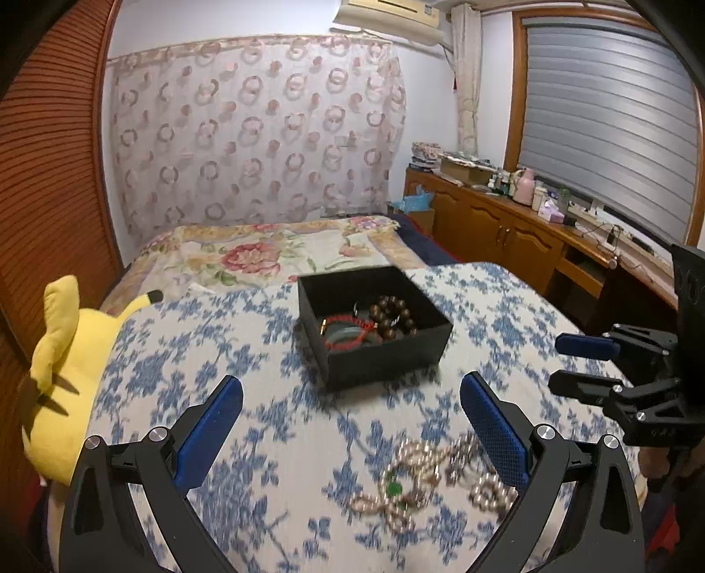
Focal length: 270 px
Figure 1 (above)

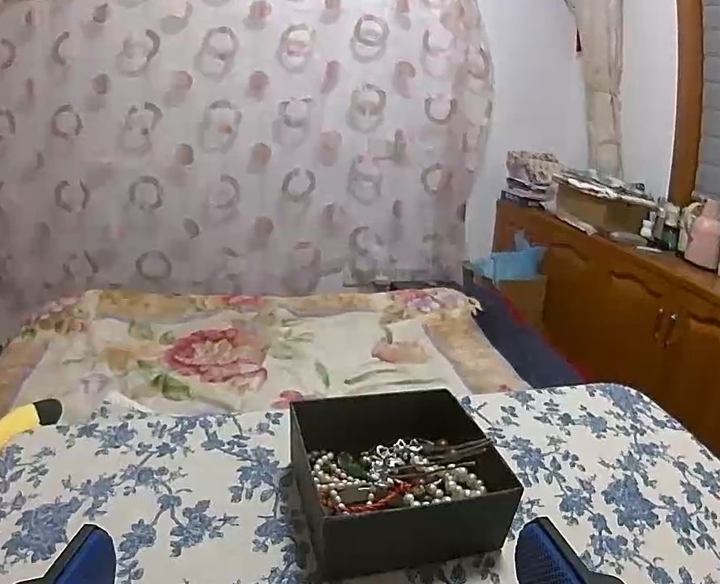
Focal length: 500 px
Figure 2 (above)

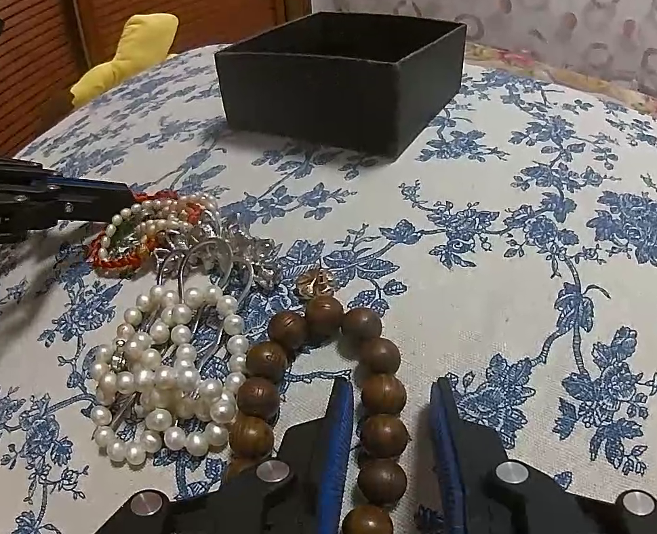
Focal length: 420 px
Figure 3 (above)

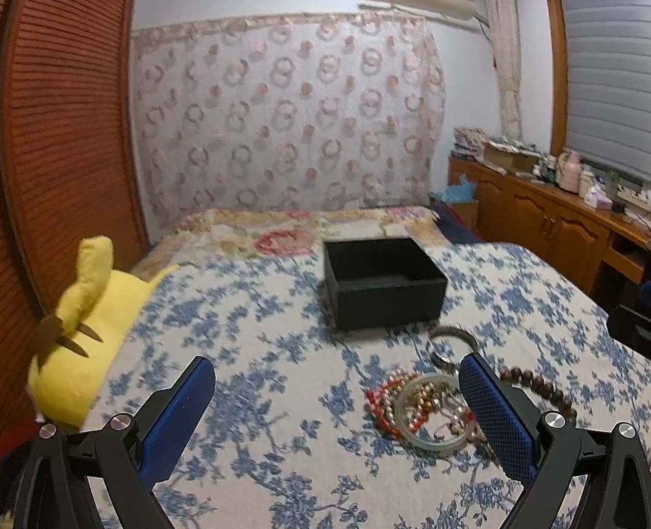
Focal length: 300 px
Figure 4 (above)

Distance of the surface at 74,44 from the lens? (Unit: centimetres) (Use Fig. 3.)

72

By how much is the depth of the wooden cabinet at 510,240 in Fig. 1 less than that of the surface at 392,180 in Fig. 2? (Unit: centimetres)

88

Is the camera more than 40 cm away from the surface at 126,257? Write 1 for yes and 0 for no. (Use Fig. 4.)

1

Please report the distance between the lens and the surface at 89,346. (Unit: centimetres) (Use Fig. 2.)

109

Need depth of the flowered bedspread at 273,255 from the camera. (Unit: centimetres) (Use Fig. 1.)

109

